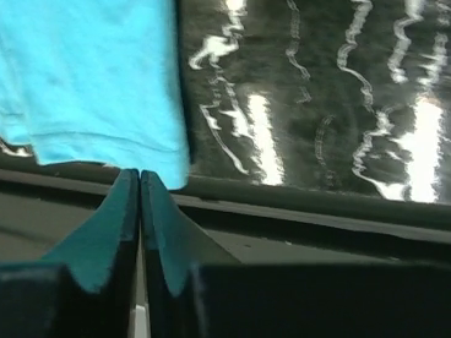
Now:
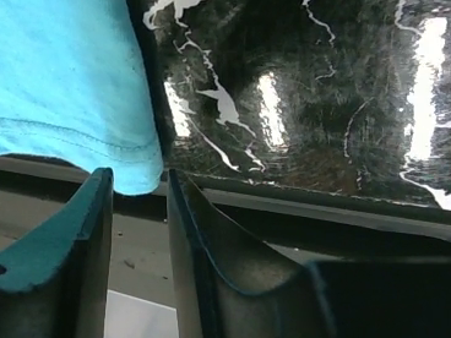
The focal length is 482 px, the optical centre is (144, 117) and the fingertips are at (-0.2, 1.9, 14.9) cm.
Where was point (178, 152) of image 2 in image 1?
[202, 159]
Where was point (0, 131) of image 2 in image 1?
[70, 142]
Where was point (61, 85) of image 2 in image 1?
[123, 105]
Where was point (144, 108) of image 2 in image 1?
[180, 123]
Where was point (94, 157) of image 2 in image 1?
[141, 159]
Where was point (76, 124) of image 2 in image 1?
[130, 135]
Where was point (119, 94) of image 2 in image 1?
[164, 113]
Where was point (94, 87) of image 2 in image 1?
[147, 107]
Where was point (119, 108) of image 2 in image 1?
[163, 123]
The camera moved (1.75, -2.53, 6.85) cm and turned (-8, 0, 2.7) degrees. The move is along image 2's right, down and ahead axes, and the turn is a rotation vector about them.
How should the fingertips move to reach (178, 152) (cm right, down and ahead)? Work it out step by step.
Same point in image 1: (202, 159)
Lens distortion: small
Corrected for the turn = (202, 159) rotated by (8, 0, -2.7) degrees = (202, 89)
Disparity in y = 89 - 152 = -63 px
Pixels from centre = 89 - 117 = -28 px
Depth = (focal length * move down - pixels from centre * move ahead) / disparity = (482 * (-2.53) - (-28) * 6.85) / (-63) = (-1219.46 - (-191.8)) / (-63) = -1027.66 / (-63) = 16.3 cm
Right of the camera = (x - centre x) * depth / focal length = (178 - 144) * 16.3 / 482 = 1.1 cm
Down from the camera = (y - centre y) * depth / focal length = (152 - 117) * 16.3 / 482 = 1.2 cm
From the fingertips = (right, down, depth) - fingertips = (1.1, 1.2, 16.3) - (-0.2, 1.9, 14.9) = (1.3, -0.7, 1.4) cm
Between the fingers? maybe
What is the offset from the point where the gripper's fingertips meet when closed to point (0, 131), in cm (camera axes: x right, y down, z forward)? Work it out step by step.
Same point in image 1: (70, 142)
Lens distortion: small
Corrected for the turn = (70, 142) rotated by (8, 0, -2.7) degrees = (70, 78)
Disparity in x = 70 - 0 = 70 px
Pixels from centre = 70 - 144 = -74 px
Depth = (focal length * move right - pixels from centre * move ahead) / disparity = (482 * 1.75 - (-74) * 6.85) / 70 = (843.5 - (-506.9)) / 70 = 1350.4 / 70 = 19.3 cm
Right of the camera = (x - centre x) * depth / focal length = (0 - 144) * 19.3 / 482 = -5.8 cm
Down from the camera = (y - centre y) * depth / focal length = (131 - 117) * 19.3 / 482 = 0.6 cm
From the fingertips = (right, down, depth) - fingertips = (-5.8, 0.6, 19.3) - (-0.2, 1.9, 14.9) = (-5.6, -1.3, 4.4) cm
Between the fingers? no
